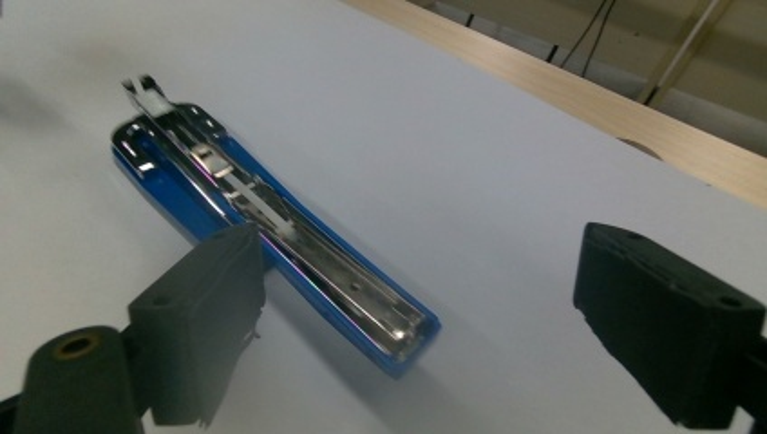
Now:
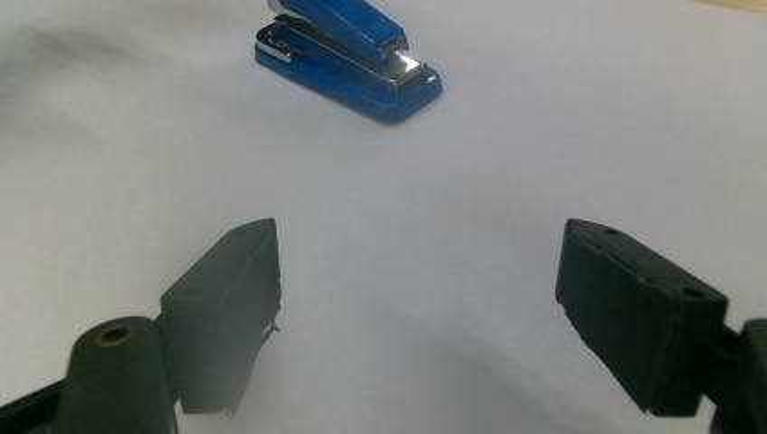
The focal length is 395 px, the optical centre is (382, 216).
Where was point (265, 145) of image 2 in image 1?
[73, 299]
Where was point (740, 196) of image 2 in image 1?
out of view
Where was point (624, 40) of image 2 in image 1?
[530, 185]
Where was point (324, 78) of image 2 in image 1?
[173, 209]
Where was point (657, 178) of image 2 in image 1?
[518, 405]
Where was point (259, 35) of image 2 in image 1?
[116, 136]
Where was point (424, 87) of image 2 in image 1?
hidden
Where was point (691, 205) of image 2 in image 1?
out of view
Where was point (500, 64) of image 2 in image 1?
[389, 202]
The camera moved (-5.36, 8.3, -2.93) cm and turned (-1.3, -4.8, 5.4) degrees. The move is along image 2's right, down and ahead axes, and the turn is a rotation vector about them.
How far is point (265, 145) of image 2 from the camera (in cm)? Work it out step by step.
In image 1: (73, 299)
Lens distortion: small
Without the rotation = (73, 299) rotated by (1.3, 4.8, -5.4) degrees = (132, 311)
Shift in y = 311 − 145 = 166 px
Pixels from centre = 311 − 216 = 95 px
Depth = (focal length × move down − pixels from centre × move ahead) / shift = (395 × 8.3 − 95 × (-2.93)) / 166 = (3278.5 − (-278.35)) / 166 = 3556.85 / 166 = 21.4 cm
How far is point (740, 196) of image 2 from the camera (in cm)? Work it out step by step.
In image 1: out of view, so can't triangulate
Depth ≈ 16.9 cm
